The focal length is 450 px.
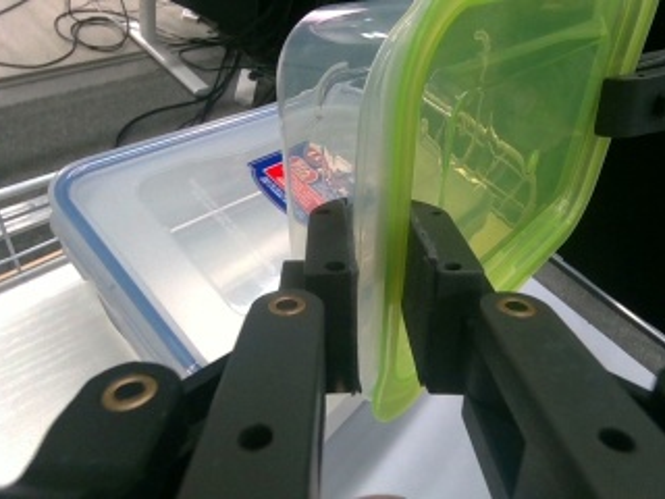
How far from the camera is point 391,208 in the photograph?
99 mm

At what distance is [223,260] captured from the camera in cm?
18.1

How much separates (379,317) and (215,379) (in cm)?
4.8

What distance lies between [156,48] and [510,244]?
2.036 metres

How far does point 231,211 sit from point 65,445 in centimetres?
15.2

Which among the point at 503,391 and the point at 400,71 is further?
the point at 400,71

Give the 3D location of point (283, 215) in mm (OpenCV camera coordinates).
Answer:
(-22, -15, 204)

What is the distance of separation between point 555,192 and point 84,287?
23.4 cm

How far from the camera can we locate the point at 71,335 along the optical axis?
212mm

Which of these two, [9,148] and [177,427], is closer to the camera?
[177,427]

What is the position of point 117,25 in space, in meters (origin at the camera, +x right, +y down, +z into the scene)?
(-0.917, -0.954, 1.939)

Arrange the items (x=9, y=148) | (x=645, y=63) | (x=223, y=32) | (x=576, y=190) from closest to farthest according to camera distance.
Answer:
(x=645, y=63) → (x=576, y=190) → (x=9, y=148) → (x=223, y=32)

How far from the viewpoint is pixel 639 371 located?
566 millimetres

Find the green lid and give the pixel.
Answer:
(485, 134)

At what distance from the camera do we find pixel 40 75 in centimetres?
160.8

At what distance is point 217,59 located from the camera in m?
1.996

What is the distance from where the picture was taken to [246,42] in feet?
6.264

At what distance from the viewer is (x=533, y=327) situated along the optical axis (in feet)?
0.233
